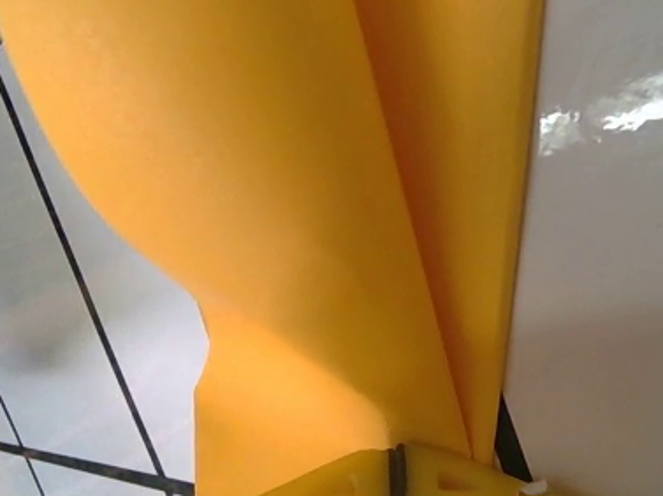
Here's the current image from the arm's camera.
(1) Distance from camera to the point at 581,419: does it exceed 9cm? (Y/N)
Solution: N
